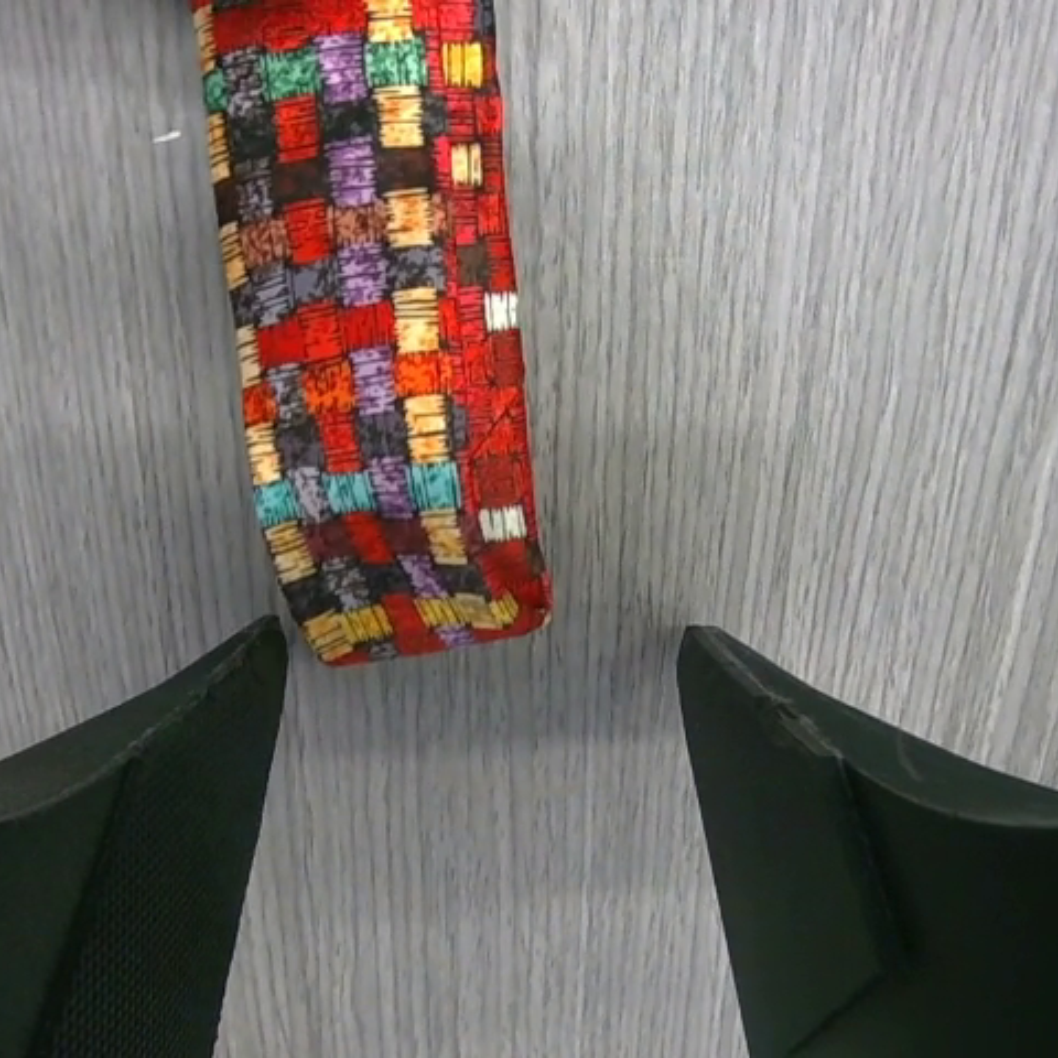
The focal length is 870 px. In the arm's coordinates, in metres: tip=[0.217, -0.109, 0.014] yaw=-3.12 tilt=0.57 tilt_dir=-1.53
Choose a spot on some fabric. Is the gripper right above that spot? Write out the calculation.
Fabric: at (355, 109)
Going straight down, the gripper lands at: (492, 629)
Error right in the image ≈ -0.016 m
Error up in the image ≈ 0.081 m
Image right, in the arm's axes = (cos(yaw), sin(yaw)) = (cos(-3.12), sin(-3.12)) = (-1.000, -0.022)
Image up, in the arm's axes = (-sin(yaw), cos(yaw)) = (0.022, -1.000)
Move = error right * image right + error up * image up = -0.016 * (-1.000, -0.022) + 0.081 * (0.022, -1.000) = (0.018, -0.081) m
Target = tip + move = (0.217, -0.109) + (0.018, -0.081) = (0.235, -0.190) m
Length of the move = sqrt(0.018^2 + (-0.081)^2) = 0.083 m
Lined up (within 0.02 m)? 0.083 >= 0.02, so no
